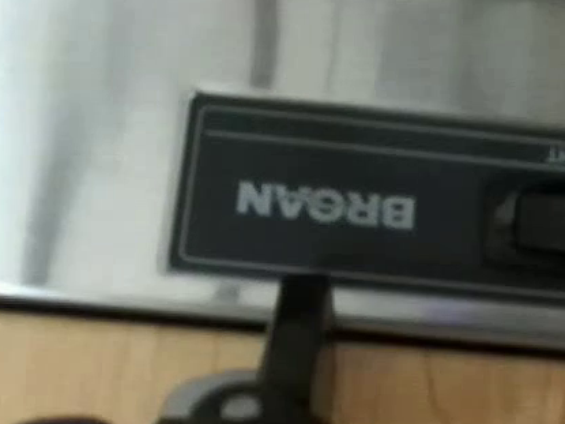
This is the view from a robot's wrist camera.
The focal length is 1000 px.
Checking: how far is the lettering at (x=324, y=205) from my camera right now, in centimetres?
16.6 cm.
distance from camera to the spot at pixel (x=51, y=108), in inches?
6.8 in.
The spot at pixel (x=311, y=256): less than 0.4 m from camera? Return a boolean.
True
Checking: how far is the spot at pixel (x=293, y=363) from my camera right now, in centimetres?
12.8 cm.
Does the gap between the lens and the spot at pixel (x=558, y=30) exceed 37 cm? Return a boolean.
False
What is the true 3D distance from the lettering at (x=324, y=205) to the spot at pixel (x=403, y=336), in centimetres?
2.5 cm.
